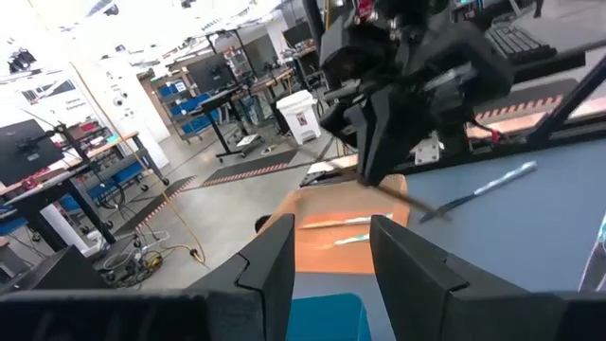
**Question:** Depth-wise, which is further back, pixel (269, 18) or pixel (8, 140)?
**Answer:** Pixel (269, 18)

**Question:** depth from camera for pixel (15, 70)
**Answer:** About 4.48 meters

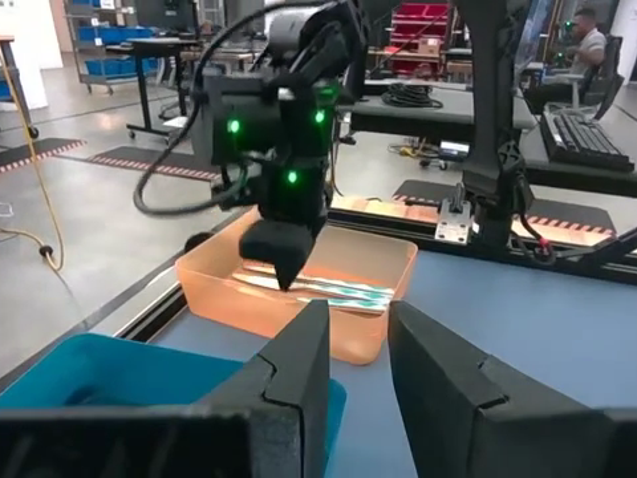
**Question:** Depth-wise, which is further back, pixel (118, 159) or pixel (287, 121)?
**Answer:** Pixel (118, 159)

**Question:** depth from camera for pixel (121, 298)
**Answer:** About 2.14 meters

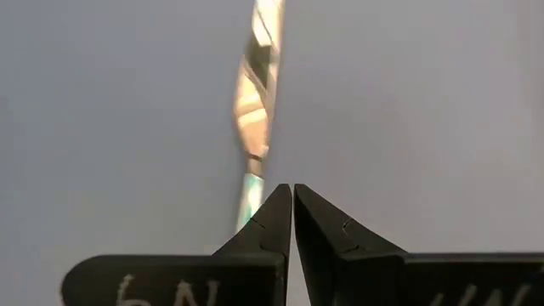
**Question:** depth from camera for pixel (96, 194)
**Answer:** About 0.15 meters

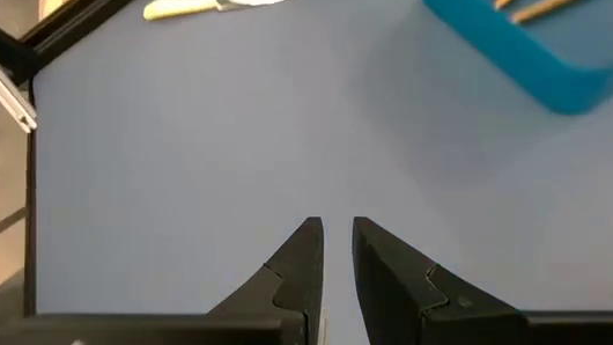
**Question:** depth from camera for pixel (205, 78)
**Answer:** About 0.40 meters

